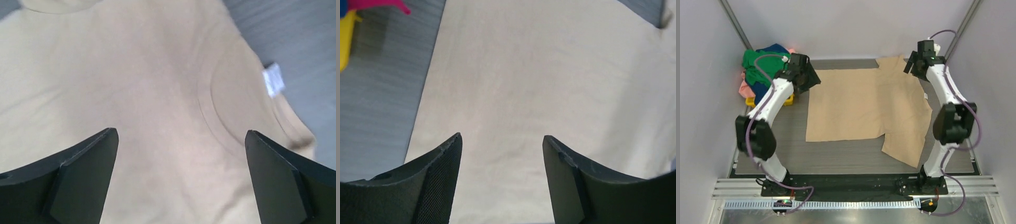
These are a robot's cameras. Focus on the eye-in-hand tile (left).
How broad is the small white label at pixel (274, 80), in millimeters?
21 millimeters

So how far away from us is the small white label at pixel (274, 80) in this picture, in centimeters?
30 centimeters

